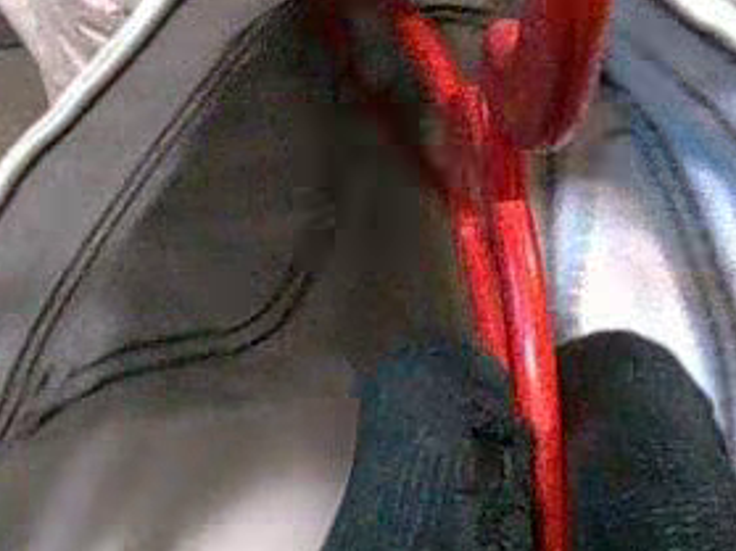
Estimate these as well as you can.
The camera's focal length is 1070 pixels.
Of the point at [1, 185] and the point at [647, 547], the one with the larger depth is the point at [1, 185].
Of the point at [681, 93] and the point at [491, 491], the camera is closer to the point at [491, 491].
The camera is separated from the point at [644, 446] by 0.072m.
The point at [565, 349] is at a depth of 0.085m.
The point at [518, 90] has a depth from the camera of 0.081m.
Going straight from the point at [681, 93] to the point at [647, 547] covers 0.051m.
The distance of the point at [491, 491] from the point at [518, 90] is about 0.031m.
